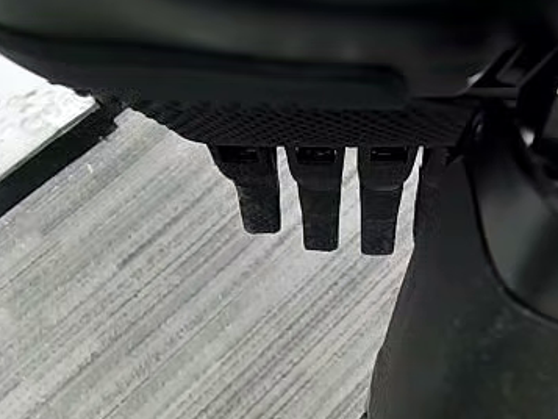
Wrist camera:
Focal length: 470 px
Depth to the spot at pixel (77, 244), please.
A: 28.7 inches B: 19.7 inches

A: 28.7 inches

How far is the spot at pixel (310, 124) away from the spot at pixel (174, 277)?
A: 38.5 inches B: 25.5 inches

B: 25.5 inches

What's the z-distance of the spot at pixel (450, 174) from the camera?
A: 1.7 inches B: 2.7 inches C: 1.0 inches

B: 2.7 inches

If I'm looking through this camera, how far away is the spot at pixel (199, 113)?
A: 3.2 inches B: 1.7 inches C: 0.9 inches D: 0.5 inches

A: 3.2 inches

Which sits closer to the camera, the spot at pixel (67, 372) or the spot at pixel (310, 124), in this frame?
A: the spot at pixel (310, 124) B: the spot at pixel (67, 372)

A: the spot at pixel (310, 124)

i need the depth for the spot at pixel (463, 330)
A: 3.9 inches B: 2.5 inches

B: 2.5 inches

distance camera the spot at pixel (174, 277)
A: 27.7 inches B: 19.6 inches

A: 27.7 inches

